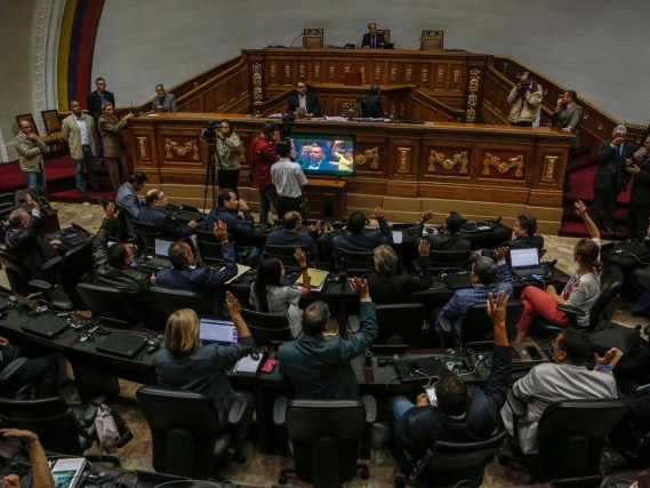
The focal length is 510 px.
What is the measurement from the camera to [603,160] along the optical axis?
6300 mm

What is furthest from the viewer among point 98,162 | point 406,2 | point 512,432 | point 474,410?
point 406,2

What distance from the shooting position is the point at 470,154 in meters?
6.83

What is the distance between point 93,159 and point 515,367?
7.33 m

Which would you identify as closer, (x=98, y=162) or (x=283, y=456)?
(x=283, y=456)

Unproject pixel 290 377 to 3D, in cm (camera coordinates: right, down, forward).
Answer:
(-19, 74, 280)

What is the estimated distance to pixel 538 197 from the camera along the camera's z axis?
264 inches

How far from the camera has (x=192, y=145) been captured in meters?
7.51

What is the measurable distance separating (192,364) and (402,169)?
5.03 meters

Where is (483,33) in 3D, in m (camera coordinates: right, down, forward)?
(3.38, -4.47, 10.66)

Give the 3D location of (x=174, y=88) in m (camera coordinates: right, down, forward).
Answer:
(-3.25, -3.35, 11.00)

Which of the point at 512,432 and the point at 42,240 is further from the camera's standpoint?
the point at 42,240

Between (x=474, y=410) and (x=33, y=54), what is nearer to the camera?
(x=474, y=410)

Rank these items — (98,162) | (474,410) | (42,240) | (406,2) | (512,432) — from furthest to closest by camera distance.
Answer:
(406,2) → (98,162) → (42,240) → (512,432) → (474,410)

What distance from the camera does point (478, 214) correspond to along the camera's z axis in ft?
23.0

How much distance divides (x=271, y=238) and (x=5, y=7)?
24.5 feet

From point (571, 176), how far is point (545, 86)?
2641 millimetres

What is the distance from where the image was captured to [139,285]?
3.92 meters

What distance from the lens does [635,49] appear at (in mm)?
8788

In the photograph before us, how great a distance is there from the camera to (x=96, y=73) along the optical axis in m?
10.6

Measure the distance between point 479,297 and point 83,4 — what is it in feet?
32.3

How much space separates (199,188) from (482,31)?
7043 millimetres

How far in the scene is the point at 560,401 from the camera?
2441 mm
